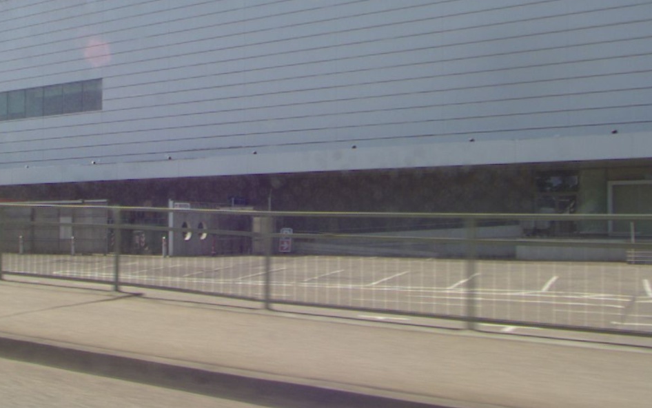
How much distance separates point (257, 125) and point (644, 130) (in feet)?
73.9

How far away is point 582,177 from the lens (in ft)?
131

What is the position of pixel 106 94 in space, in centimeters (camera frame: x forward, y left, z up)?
(5108, 1717, 832)

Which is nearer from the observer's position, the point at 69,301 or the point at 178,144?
the point at 69,301

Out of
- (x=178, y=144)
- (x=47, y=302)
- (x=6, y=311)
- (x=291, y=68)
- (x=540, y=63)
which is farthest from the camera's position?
(x=178, y=144)

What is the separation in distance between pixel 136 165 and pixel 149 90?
817 centimetres

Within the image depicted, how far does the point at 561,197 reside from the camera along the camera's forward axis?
132 feet

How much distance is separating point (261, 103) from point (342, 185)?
7.83 meters

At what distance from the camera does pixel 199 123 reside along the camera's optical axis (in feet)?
157

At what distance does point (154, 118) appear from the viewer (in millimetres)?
49411

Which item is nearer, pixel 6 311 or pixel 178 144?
pixel 6 311

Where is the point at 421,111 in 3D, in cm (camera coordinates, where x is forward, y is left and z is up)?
(4243, -557, 534)

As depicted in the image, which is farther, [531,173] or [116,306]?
[531,173]

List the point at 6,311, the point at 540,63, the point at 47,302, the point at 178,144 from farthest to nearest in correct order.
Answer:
the point at 178,144, the point at 540,63, the point at 47,302, the point at 6,311

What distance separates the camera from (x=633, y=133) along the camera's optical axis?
38.6m

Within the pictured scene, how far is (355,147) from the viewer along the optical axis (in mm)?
43803

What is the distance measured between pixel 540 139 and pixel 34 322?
36525mm

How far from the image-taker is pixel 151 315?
786 cm

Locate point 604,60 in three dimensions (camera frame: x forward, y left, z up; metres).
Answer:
(39.12, -14.60, 7.37)

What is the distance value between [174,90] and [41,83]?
13.5 m

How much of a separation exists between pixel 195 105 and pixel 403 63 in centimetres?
1508

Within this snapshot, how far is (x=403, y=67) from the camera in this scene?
4290 cm

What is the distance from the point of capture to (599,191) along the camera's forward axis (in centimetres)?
3954
